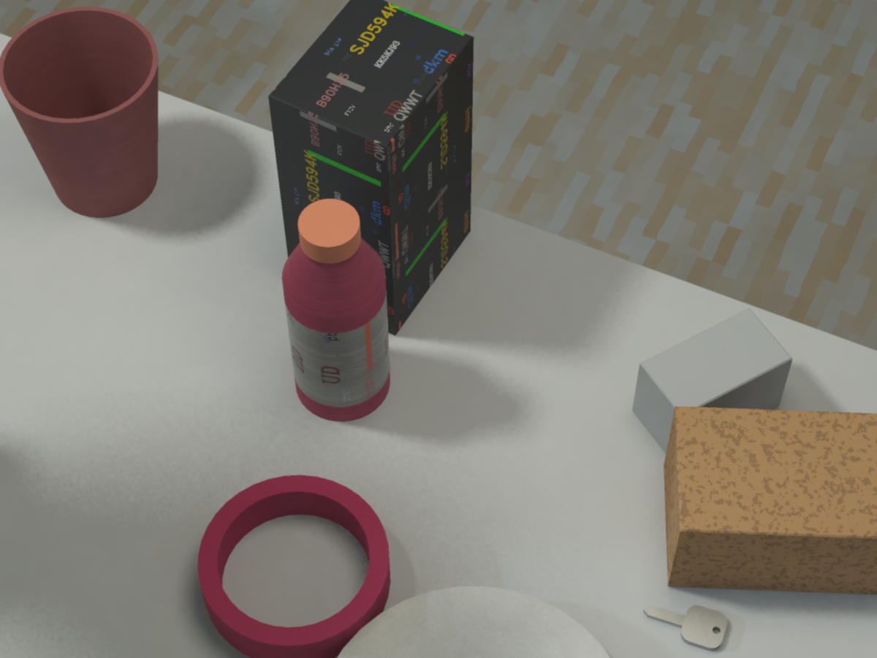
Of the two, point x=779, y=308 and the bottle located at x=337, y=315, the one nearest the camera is the bottle located at x=337, y=315.
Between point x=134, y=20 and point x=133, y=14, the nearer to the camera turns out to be point x=134, y=20.
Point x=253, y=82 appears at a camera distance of 238.7 centimeters.
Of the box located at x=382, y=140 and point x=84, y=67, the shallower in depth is the box located at x=382, y=140.
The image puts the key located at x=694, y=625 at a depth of 87.2 centimeters.
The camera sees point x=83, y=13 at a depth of 99.3 centimeters.
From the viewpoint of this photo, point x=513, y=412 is 95.0 centimeters away.
